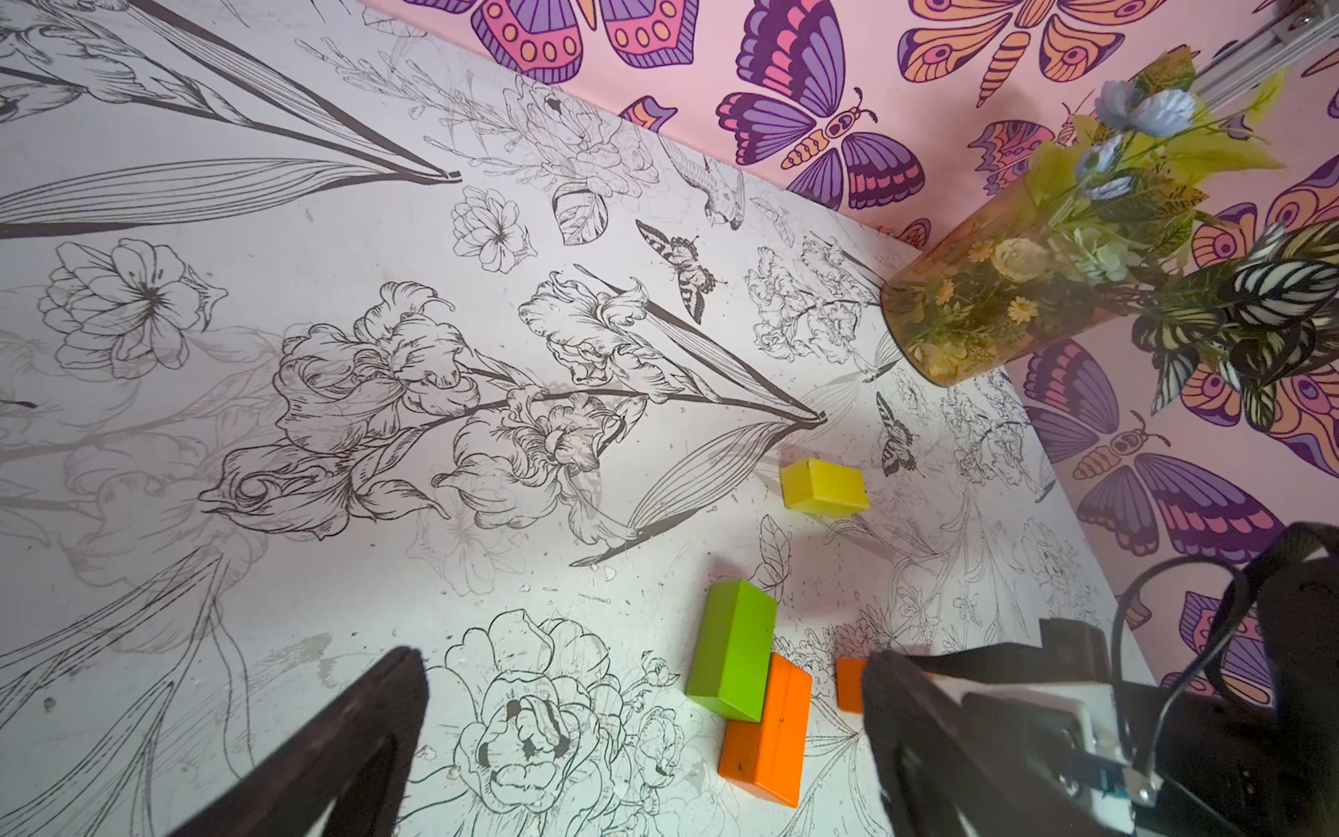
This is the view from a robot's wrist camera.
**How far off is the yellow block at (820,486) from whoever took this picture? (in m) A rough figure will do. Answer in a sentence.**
The camera is separated from the yellow block at (820,486) by 0.34 metres.

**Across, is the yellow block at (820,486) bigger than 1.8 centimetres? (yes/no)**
Yes

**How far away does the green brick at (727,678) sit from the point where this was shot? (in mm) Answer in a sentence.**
The estimated depth of the green brick at (727,678) from the camera is 241 millimetres.

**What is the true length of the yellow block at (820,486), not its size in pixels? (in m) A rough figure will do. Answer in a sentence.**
The physical length of the yellow block at (820,486) comes to roughly 0.07 metres.

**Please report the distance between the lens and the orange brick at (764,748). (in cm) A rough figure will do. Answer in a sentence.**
The z-distance from the camera to the orange brick at (764,748) is 24 centimetres.

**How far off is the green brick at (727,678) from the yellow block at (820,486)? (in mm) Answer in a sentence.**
The direct distance between the yellow block at (820,486) and the green brick at (727,678) works out to 148 millimetres.

